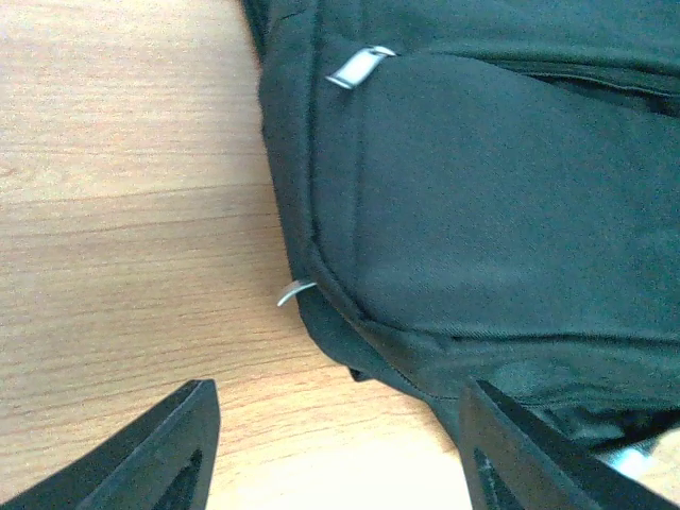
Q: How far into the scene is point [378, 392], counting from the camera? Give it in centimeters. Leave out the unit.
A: 21.4
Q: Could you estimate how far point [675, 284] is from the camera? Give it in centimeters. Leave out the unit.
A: 15.6
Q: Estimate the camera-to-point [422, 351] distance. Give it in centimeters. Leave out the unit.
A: 12.5
